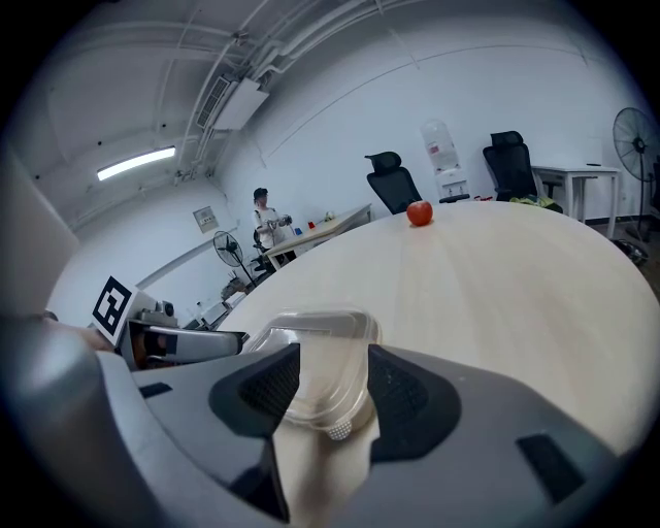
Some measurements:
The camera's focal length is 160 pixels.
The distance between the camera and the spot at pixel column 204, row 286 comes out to 296 centimetres.
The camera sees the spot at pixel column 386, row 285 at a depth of 28 centimetres.
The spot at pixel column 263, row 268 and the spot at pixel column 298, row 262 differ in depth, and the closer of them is the spot at pixel column 298, row 262.
